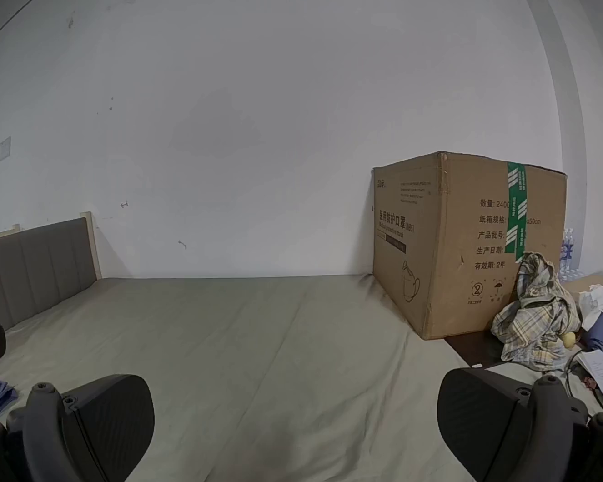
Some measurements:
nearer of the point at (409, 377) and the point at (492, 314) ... The point at (409, 377)
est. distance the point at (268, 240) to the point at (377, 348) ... 72.4 cm
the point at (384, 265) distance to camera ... 101.1 cm
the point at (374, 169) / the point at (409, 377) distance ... 89.1 cm
